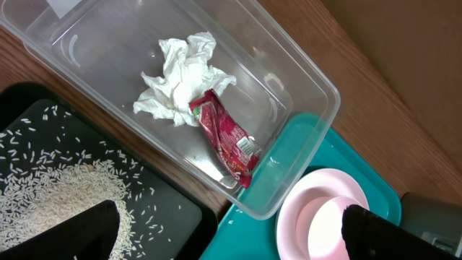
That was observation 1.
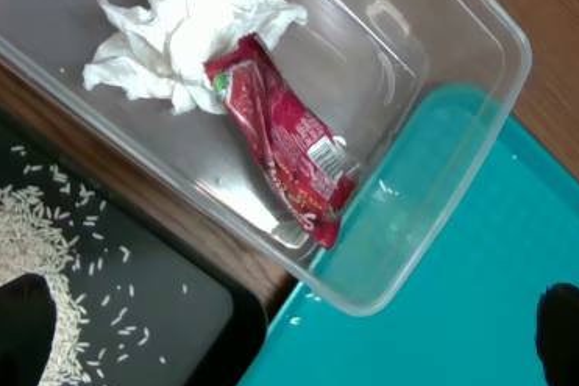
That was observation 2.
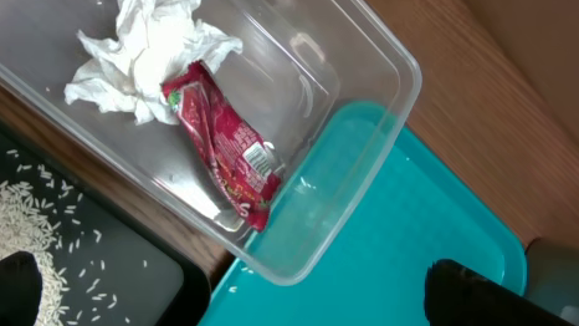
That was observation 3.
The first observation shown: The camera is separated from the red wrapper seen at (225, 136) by 31 centimetres.
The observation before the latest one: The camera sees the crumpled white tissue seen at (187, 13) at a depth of 27 centimetres.
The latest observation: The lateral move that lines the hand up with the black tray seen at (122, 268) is 9 centimetres to the left.
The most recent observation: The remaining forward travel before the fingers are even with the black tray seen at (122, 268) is 16 centimetres.
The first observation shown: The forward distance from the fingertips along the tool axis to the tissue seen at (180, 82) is 20 centimetres.
